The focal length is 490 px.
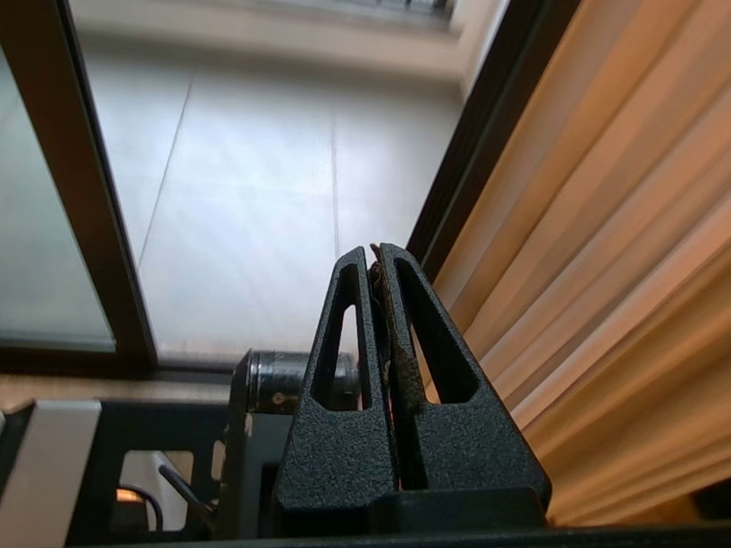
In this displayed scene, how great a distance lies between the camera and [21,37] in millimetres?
562

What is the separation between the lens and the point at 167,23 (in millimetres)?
2005

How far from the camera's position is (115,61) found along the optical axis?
1965 mm

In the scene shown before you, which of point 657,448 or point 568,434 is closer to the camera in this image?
point 657,448

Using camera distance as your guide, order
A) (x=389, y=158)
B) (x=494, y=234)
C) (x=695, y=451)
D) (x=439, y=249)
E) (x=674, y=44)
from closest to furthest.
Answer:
1. (x=674, y=44)
2. (x=695, y=451)
3. (x=494, y=234)
4. (x=439, y=249)
5. (x=389, y=158)

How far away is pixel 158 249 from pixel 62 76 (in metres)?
0.92

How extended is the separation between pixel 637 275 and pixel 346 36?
195.3 centimetres

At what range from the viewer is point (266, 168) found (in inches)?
70.03

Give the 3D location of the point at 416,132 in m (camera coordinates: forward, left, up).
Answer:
(2.103, -0.212, 0.603)

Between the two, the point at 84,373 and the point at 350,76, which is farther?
the point at 350,76

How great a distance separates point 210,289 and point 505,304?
971 mm

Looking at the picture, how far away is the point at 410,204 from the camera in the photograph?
72.00 inches

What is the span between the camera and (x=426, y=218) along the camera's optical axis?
0.87m

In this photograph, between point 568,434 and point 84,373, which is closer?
point 568,434

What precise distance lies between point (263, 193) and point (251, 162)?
165 millimetres

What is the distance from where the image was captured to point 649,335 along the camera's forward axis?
0.53 metres

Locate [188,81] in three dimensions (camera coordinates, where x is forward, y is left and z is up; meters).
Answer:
(1.976, 0.737, 0.799)

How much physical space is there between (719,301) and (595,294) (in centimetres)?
12.0

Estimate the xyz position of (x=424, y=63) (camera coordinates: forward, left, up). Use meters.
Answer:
(2.262, -0.268, 0.969)

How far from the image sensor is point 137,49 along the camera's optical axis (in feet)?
6.68

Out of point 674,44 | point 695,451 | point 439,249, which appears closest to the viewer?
point 674,44

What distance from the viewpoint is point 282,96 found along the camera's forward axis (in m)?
2.06

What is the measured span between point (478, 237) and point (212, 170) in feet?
4.16
